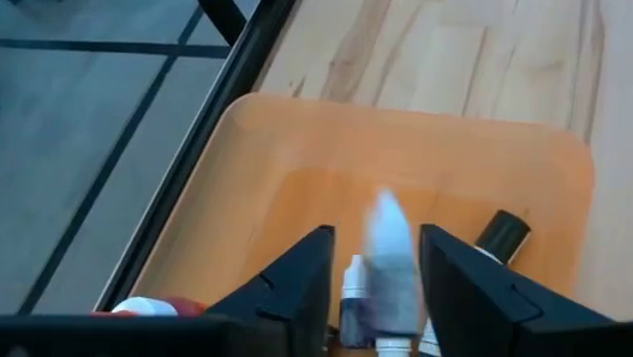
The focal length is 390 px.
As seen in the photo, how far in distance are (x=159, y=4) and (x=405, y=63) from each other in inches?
88.95

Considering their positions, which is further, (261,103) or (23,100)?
(23,100)

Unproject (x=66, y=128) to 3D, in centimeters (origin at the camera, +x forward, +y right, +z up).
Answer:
(195.9, -121.0, 24.6)

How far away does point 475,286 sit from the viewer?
67mm

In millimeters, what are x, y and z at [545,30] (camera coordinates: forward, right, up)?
(240, 148, 96)

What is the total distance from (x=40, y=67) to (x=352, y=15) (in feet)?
8.649

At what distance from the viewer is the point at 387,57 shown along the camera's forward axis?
282 mm

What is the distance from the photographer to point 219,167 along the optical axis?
23.5cm

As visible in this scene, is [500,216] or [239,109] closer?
[500,216]

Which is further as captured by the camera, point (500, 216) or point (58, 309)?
point (58, 309)

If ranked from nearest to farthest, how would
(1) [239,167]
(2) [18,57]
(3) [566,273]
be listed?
1. (3) [566,273]
2. (1) [239,167]
3. (2) [18,57]

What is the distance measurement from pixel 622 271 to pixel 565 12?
0.547 feet

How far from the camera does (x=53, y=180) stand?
1.816 m

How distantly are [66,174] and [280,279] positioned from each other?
2043 millimetres

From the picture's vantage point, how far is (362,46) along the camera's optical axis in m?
0.296

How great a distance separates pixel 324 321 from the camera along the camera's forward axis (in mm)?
91

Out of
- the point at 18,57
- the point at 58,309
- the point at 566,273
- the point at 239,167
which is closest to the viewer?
the point at 566,273

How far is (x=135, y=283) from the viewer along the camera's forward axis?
0.267 m

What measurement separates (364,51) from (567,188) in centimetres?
17.1

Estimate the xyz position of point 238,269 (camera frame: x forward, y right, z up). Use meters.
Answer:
(0.252, -0.049, -0.058)

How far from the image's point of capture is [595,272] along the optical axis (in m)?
0.175

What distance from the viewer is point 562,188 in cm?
19.6

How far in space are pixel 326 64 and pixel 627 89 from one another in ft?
0.647
